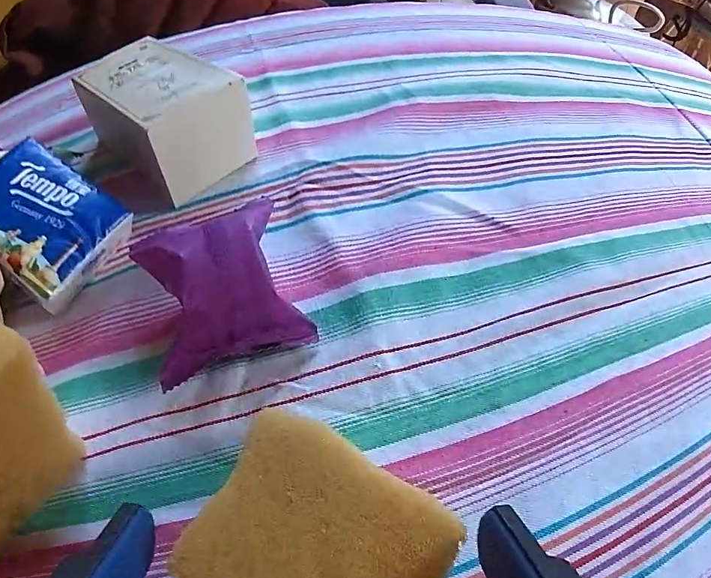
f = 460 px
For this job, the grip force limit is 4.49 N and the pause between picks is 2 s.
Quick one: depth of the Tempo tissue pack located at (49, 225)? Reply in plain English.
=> The Tempo tissue pack located at (49, 225) has a depth from the camera of 159mm.
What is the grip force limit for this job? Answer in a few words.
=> 4.49 N
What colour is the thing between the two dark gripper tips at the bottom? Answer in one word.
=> Yellow
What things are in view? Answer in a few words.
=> White box, Tempo pack, purple packet, yellow fuzzy pieces, striped cloth
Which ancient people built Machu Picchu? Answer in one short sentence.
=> The Inca built Machu Picchu.
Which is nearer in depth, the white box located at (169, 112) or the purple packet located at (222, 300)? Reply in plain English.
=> Comparing the white box located at (169, 112) with the purple packet located at (222, 300), the nearer to the camera is the purple packet.
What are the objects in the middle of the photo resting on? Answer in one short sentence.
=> They are resting on a striped cloth.
